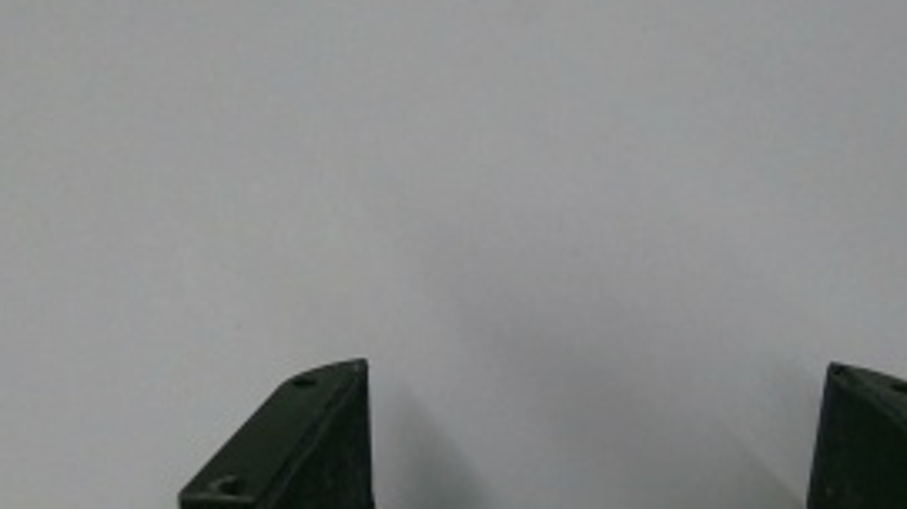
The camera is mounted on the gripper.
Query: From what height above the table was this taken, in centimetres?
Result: 10.8 centimeters
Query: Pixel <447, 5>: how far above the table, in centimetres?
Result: 0.0 centimeters
